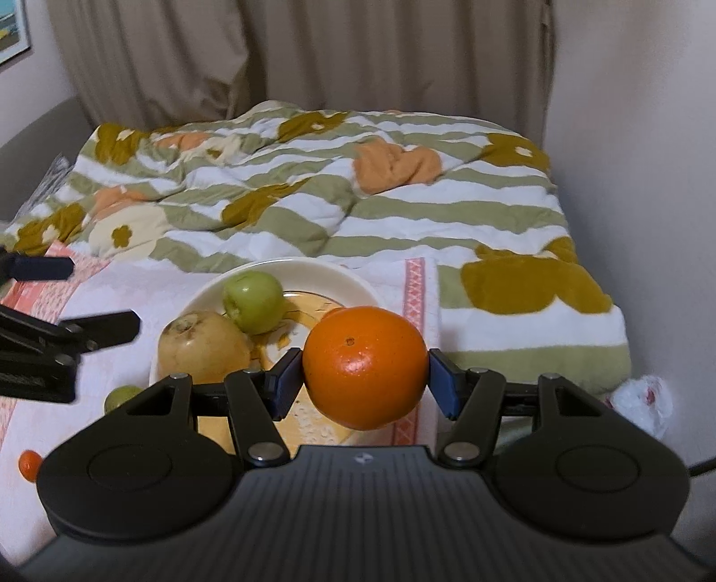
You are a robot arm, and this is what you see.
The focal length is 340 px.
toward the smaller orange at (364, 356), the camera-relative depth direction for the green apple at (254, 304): closer
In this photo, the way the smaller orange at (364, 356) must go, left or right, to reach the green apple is left.
